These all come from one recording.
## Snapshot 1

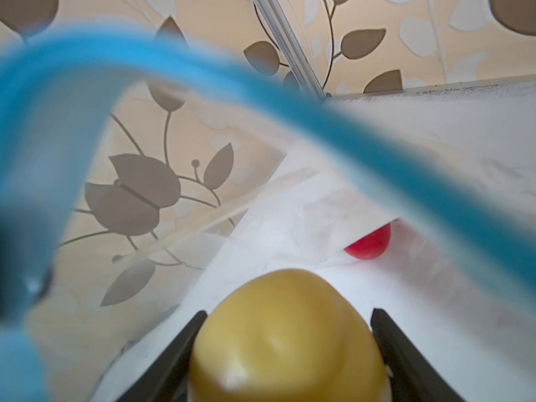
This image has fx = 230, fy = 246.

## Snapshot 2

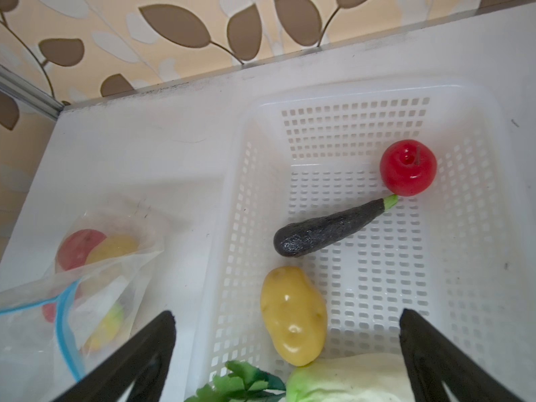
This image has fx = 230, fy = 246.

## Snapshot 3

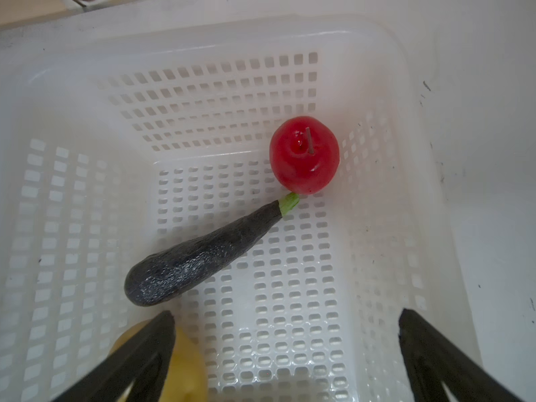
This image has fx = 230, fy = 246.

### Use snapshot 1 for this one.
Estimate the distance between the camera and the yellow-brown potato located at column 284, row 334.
about 2.5 inches

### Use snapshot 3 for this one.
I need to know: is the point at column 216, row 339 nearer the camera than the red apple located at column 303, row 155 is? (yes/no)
no

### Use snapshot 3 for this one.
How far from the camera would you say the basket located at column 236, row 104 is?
about 7.5 inches

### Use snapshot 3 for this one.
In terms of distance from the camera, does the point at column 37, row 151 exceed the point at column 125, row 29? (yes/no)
no

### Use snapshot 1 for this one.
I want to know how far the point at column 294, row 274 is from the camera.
about 3.0 inches

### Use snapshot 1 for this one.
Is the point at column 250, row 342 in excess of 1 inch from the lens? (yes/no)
yes

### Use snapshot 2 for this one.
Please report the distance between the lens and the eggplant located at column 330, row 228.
about 10.2 inches

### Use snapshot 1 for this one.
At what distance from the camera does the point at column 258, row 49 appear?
about 21.0 inches

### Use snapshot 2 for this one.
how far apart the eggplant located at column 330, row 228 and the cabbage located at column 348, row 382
about 5.4 inches

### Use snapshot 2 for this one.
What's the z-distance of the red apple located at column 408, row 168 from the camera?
about 9.4 inches

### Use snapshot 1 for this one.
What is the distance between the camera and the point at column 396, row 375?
about 2.8 inches

